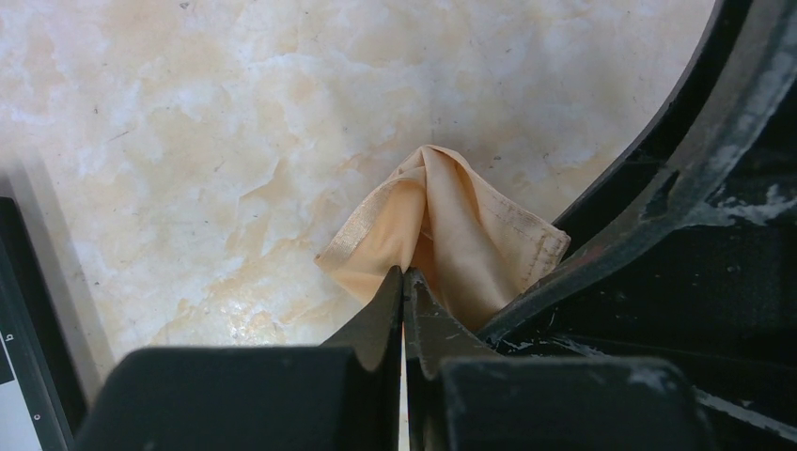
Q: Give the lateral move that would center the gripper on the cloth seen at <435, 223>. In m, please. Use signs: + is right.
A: 0.011
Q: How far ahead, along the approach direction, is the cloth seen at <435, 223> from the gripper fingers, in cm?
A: 1.4
